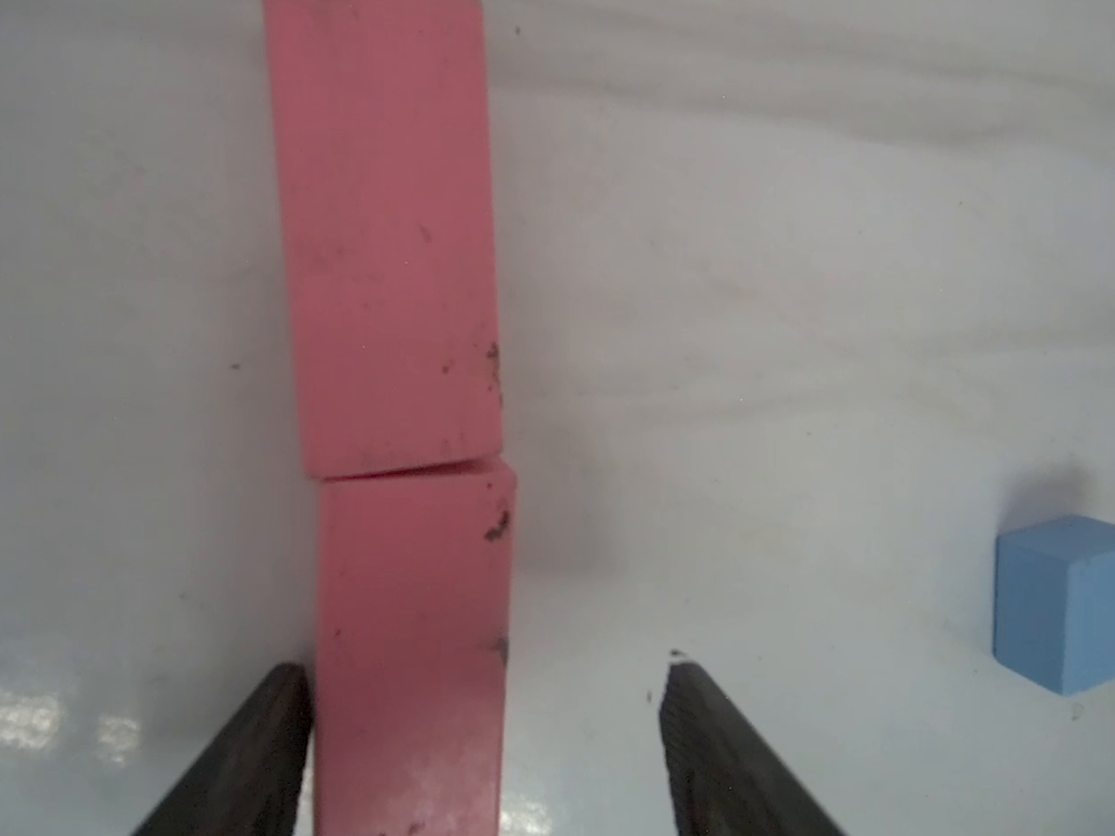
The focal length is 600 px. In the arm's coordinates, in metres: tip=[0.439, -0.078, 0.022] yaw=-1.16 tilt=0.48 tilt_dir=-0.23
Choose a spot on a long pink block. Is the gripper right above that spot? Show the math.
Long pink block: at (376, 54)
Spot straight below the gripper: (491, 701)
Offset right in the picture ≈ -0.017 m
Offset up in the picture ≈ 0.088 m
Picture right, in the arm's axes = (cos(yaw), sin(yaw)) = (cos(-1.16), sin(-1.16)) = (0.399, -0.917)
Picture up, in the arm's axes = (-sin(yaw), cos(yaw)) = (0.917, 0.399)
Move = offset right · picture right + offset up · picture up = -0.017 · (0.399, -0.917) + 0.088 · (0.917, 0.399) = (0.074, 0.051) m
New position = tip + move = (0.439, -0.078) + (0.074, 0.051) = (0.513, -0.027) m
Distance to move = √(0.074² + 0.051²) = 0.090 m
Lined up (within 0.02 m)? 0.090 ≥ 0.02, so no
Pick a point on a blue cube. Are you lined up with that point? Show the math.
Blue cube: at (1073, 567)
Spot straight below the gripper: (491, 701)
Offset right in the picture ≈ 0.126 m
Offset up in the picture ≈ 0.007 m
Picture right, in the arm's axes = (cos(yaw), sin(yaw)) = (cos(-1.16), sin(-1.16)) = (0.399, -0.917)
Picture up, in the arm's axes = (-sin(yaw), cos(yaw)) = (0.917, 0.399)
Move = offset right · picture right + offset up · picture up = 0.126 · (0.399, -0.917) + 0.007 · (0.917, 0.399) = (0.057, -0.113) m
New position = tip + move = (0.439, -0.078) + (0.057, -0.113) = (0.496, -0.191) m
Distance to move = √(0.057² + (-0.113)²) = 0.127 m
Lined up (within 0.02 m)? 0.127 ≥ 0.02, so no
